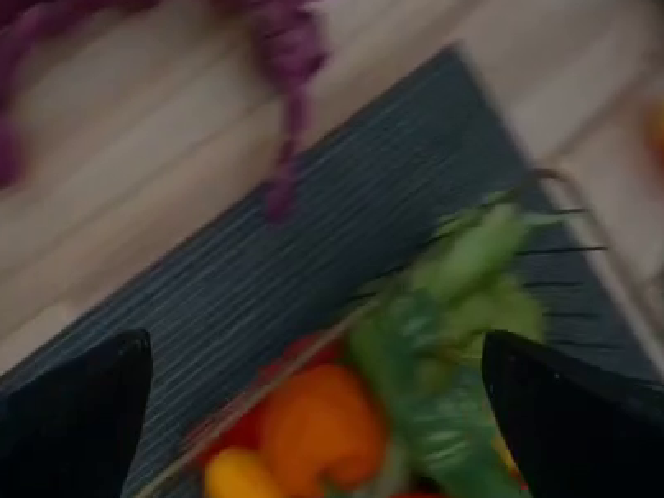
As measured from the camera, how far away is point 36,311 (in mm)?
322

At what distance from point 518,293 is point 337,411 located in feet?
0.385

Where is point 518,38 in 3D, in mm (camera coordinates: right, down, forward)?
(142, -162, 432)

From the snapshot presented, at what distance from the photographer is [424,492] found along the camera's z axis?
11.71 inches

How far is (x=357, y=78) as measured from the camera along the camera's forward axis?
0.390m

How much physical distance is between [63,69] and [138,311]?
6.43 inches

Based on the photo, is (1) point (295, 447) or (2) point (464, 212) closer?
(1) point (295, 447)

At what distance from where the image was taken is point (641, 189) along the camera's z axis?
47.1 centimetres

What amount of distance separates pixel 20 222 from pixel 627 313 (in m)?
0.473

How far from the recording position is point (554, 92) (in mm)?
443

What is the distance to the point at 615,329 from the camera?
1.528 ft

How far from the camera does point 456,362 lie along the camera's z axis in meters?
0.259

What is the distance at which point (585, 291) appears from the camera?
455 millimetres

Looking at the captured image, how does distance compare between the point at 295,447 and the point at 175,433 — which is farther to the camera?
the point at 175,433

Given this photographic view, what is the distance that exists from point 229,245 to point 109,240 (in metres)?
0.080

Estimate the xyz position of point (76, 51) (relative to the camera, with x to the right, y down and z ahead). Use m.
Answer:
(-0.165, -0.127, 0.328)

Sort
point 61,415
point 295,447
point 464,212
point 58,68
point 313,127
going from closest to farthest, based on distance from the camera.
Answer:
1. point 61,415
2. point 295,447
3. point 58,68
4. point 313,127
5. point 464,212

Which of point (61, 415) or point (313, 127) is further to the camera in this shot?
point (313, 127)

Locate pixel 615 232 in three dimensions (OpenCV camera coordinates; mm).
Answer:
(231, -13, 463)

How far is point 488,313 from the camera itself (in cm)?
27.8

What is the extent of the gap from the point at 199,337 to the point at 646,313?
0.374m

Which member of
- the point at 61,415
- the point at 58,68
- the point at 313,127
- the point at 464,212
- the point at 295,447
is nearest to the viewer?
the point at 61,415

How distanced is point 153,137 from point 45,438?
1.024 feet
